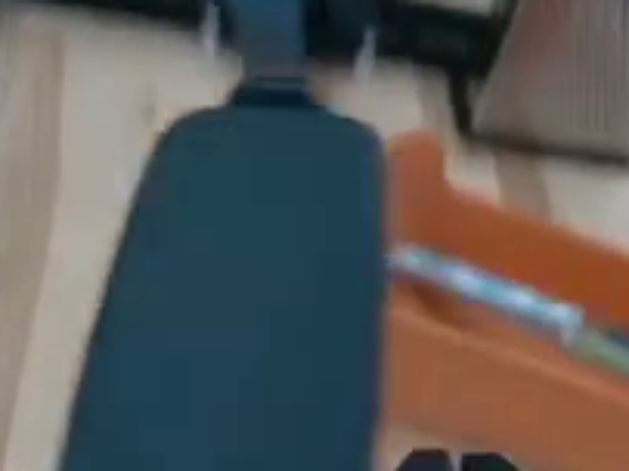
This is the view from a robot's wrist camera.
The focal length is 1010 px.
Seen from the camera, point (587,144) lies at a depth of 69 cm.
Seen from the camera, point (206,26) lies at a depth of 70 cm.
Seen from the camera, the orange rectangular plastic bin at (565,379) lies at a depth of 42 cm.
